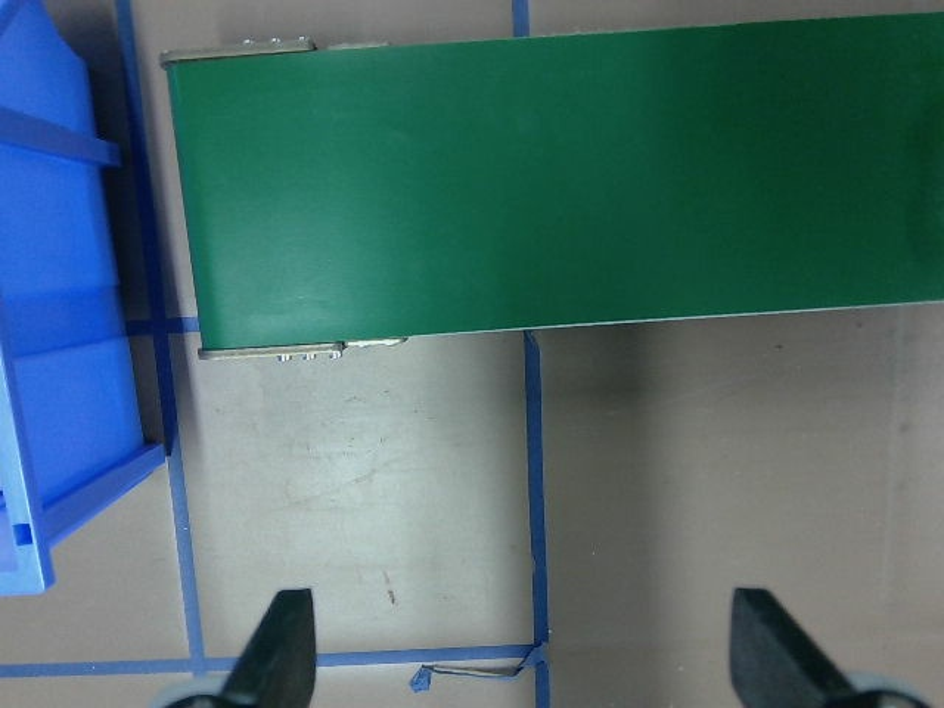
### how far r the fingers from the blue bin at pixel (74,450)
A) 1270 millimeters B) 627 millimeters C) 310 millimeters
C

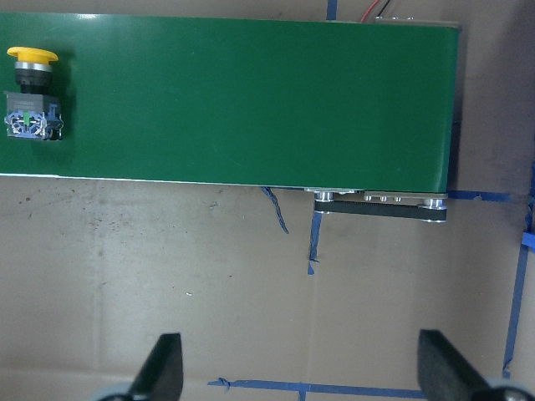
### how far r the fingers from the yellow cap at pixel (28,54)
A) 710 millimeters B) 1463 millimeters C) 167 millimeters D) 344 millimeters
D

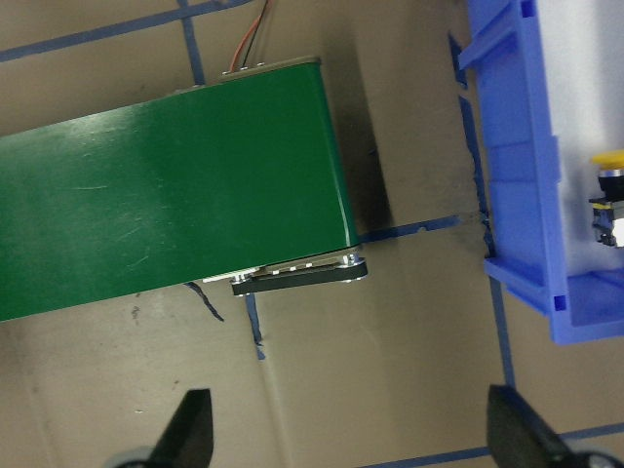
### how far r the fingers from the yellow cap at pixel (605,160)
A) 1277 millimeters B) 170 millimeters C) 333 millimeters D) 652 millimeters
C

